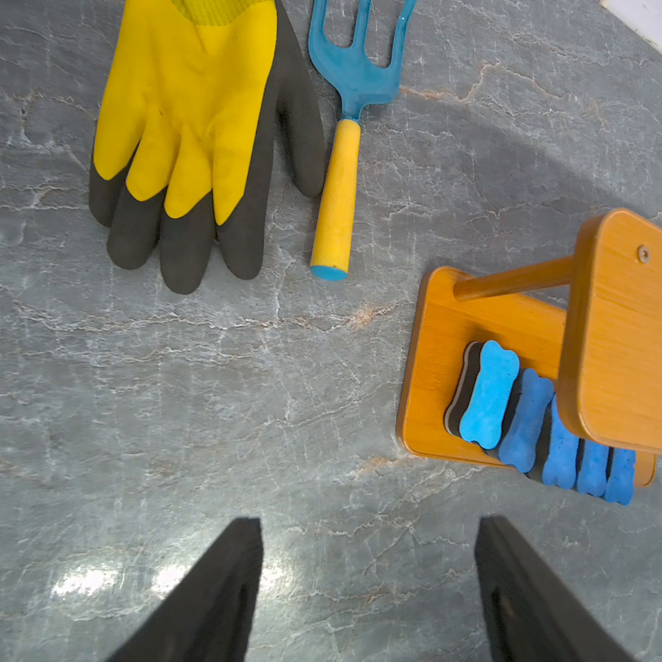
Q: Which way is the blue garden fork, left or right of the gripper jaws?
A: Left
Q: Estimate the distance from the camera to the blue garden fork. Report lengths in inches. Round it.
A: 10 inches
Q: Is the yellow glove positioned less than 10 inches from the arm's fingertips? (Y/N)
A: Y
